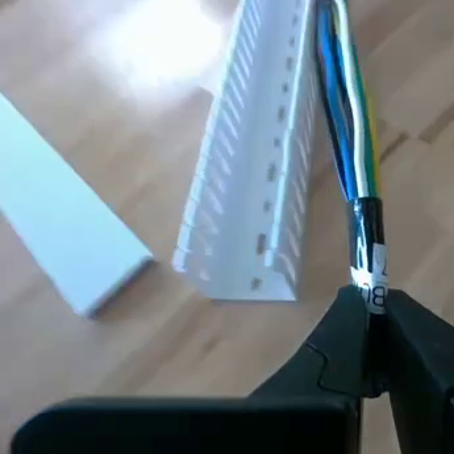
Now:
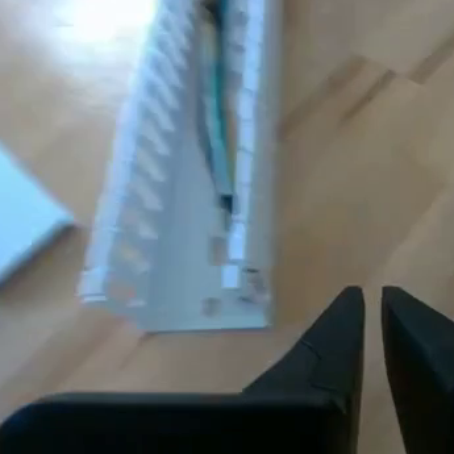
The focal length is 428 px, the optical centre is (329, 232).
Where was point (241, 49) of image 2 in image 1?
[284, 113]
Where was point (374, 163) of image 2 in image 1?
[388, 213]
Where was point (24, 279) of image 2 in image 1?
[120, 299]
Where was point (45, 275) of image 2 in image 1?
[135, 297]
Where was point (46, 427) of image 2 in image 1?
on the gripper
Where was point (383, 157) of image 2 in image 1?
[396, 208]
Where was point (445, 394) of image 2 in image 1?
on the gripper
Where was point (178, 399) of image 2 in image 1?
on the gripper
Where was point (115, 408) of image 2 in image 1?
on the gripper
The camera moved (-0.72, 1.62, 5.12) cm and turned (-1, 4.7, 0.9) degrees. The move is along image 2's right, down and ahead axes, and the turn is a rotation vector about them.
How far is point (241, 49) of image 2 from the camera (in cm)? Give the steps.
Match in image 1: (284, 113)
Lens distortion: small
With the camera's turn undone = (284, 113) rotated by (1, -4.7, -0.9) degrees = (246, 104)
Shift in y = 104 - 49 = 55 px
Pixels from centre = 104 - 232 = -128 px
Depth = (focal length * move down - pixels from centre * move ahead) / shift = (428 * 1.62 - (-128) * 5.12) / 55 = (693.36 - (-655.36)) / 55 = 1348.72 / 55 = 24.5 cm
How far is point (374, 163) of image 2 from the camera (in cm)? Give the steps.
Match in image 1: (388, 213)
Lens distortion: small
With the camera's turn undone = (388, 213) rotated by (1, -4.7, -0.9) degrees = (352, 205)
Shift in y = 205 - 163 = 42 px
Pixels from centre = 205 - 232 = -27 px
Depth = (focal length * move down - pixels from centre * move ahead) / shift = (428 * 1.62 - (-27) * 5.12) / 42 = (693.36 - (-138.24)) / 42 = 831.6 / 42 = 19.8 cm
